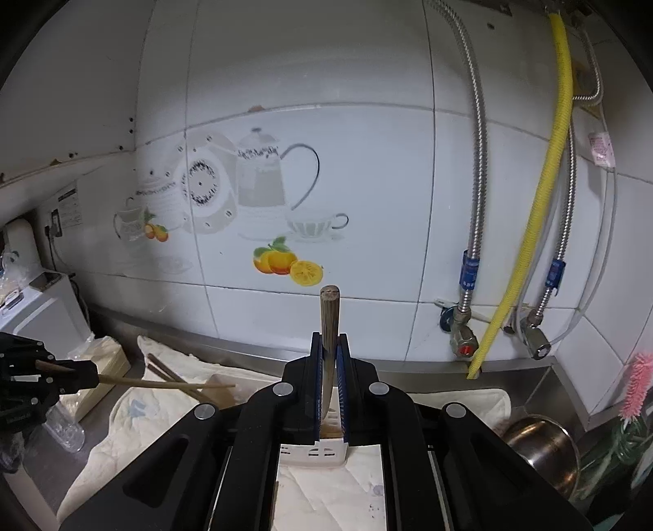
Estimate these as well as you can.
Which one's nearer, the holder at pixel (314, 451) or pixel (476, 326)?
holder at pixel (314, 451)
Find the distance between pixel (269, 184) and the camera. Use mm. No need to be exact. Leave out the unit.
296
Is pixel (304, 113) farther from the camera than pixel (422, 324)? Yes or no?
no
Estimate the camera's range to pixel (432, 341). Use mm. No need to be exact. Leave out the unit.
355
